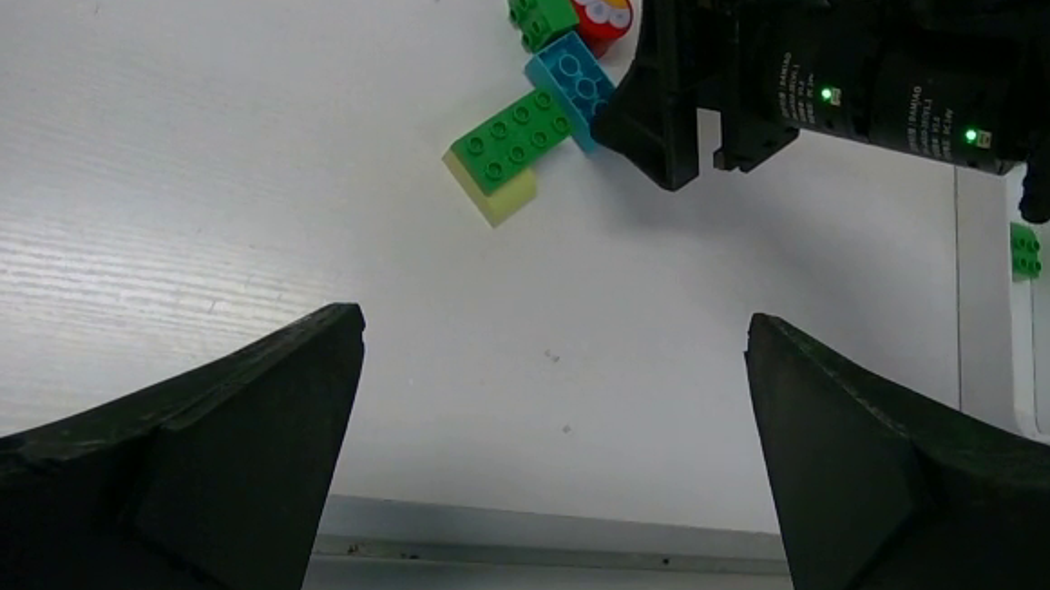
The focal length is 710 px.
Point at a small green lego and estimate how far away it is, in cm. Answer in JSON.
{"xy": [1023, 241], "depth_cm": 54.0}
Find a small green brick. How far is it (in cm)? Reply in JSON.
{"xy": [525, 131], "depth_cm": 37.9}
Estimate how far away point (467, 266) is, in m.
0.382
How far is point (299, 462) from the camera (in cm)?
11.9
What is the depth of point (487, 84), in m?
0.406
